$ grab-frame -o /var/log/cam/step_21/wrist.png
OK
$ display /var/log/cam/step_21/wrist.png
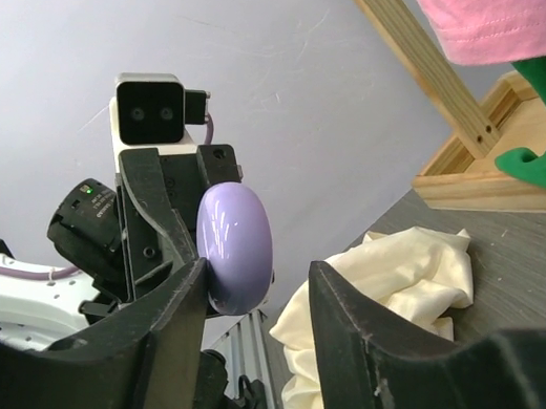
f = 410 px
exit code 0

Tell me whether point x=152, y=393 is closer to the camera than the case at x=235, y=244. Yes
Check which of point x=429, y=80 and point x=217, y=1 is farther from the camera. Point x=217, y=1
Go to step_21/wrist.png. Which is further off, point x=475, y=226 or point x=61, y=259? Point x=61, y=259
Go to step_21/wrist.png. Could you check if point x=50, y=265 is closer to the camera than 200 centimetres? Yes
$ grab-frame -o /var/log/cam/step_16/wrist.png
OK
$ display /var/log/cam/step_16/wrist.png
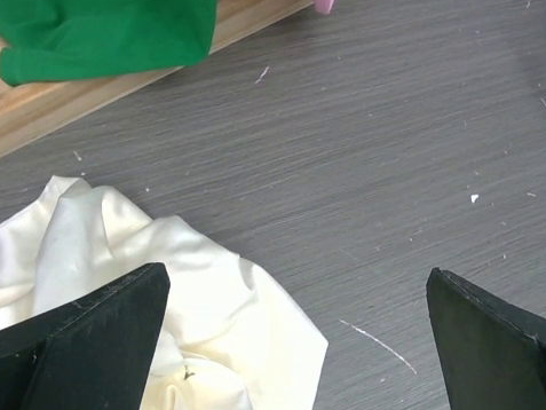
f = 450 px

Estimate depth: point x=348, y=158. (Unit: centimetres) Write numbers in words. Forty-three centimetres
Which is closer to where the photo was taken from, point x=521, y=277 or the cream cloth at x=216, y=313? The cream cloth at x=216, y=313
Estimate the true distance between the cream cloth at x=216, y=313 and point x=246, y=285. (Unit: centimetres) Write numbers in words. Three centimetres
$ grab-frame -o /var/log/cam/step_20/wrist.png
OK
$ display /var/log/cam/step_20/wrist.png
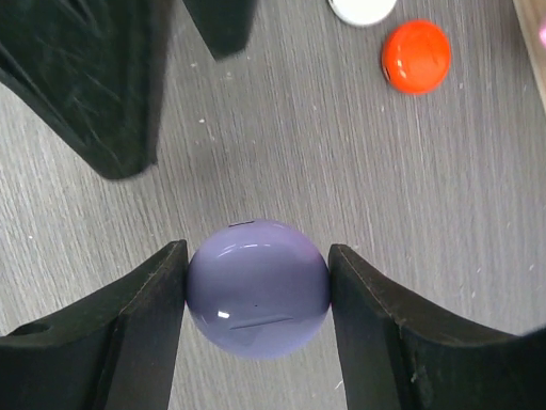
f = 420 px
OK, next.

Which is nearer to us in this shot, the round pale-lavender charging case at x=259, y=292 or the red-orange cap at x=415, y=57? The round pale-lavender charging case
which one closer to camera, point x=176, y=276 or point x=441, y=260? Point x=176, y=276
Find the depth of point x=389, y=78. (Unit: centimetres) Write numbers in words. Twenty-nine centimetres
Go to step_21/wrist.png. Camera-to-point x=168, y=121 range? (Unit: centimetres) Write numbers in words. Twenty-seven centimetres
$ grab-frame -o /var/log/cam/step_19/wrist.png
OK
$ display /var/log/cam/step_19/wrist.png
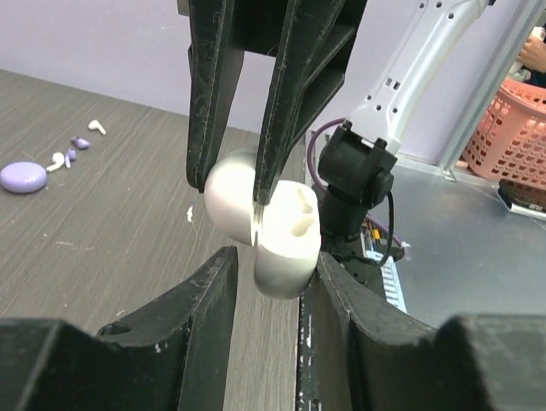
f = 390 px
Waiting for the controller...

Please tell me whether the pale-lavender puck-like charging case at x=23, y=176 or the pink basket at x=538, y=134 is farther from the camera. The pink basket
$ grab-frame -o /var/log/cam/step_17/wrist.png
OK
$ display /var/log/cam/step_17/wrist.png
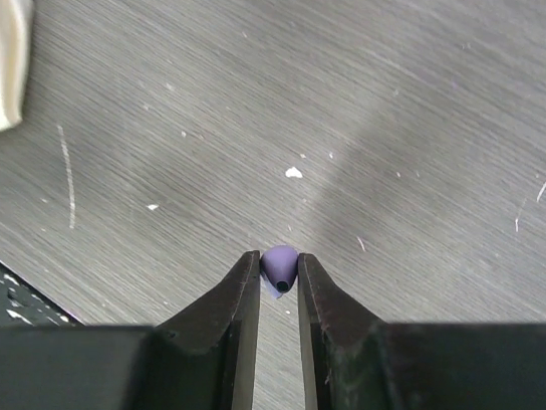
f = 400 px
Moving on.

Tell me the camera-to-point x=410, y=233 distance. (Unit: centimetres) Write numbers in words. Twenty-five centimetres
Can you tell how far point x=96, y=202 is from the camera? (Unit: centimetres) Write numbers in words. Thirty centimetres
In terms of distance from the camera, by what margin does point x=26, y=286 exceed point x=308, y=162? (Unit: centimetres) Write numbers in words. Six centimetres
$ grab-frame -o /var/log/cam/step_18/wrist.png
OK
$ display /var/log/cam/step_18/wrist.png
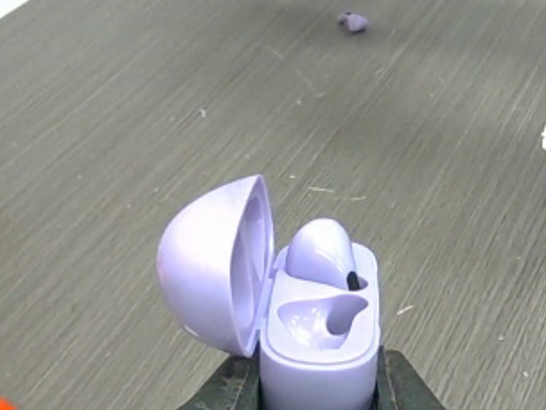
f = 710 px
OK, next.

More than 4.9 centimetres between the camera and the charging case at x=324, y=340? Yes
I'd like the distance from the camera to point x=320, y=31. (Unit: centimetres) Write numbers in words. Sixty centimetres
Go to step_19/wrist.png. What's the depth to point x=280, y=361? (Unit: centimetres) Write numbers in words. Thirty-seven centimetres
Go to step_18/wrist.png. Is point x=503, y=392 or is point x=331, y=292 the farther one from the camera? Point x=503, y=392
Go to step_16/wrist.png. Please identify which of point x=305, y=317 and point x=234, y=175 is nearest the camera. Point x=305, y=317
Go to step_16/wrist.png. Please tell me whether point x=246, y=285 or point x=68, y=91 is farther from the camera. Point x=68, y=91
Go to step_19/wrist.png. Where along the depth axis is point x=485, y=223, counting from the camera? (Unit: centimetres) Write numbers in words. Sixty-seven centimetres
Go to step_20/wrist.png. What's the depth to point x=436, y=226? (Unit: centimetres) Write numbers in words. Thirty-three centimetres
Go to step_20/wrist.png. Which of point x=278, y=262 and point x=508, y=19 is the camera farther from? Point x=508, y=19
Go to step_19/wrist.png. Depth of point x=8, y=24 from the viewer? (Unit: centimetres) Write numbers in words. Seventy-one centimetres
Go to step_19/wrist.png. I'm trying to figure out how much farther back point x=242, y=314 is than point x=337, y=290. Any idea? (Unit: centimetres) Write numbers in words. Thirty-one centimetres
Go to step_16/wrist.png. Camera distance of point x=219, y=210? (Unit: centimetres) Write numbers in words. Forty centimetres
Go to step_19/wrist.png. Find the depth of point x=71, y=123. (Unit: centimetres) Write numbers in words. Sixty-two centimetres
